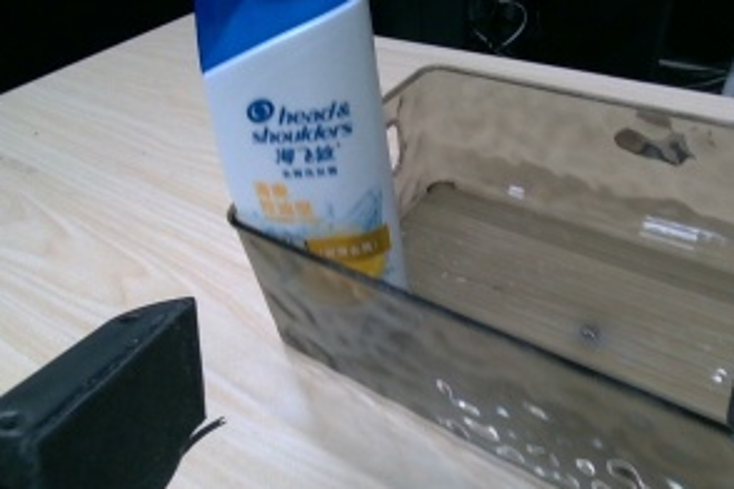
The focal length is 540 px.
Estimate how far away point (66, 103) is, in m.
0.472
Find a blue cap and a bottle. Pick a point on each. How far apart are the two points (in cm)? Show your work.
Blue cap: at (250, 6), depth ≈ 14.9 cm
Bottle: at (280, 23), depth ≈ 15.0 cm
Difference across the image ≈ 0.9 cm
Depth difference = 15.0 - 14.9 = 0.1 cm
Distance = √(difference across the image² + depth difference²) = √(0.9² + 0.1²) = 0.9 cm
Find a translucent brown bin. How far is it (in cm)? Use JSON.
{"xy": [607, 220], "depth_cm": 29.5}
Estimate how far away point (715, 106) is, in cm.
39.1
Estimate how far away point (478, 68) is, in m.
0.462
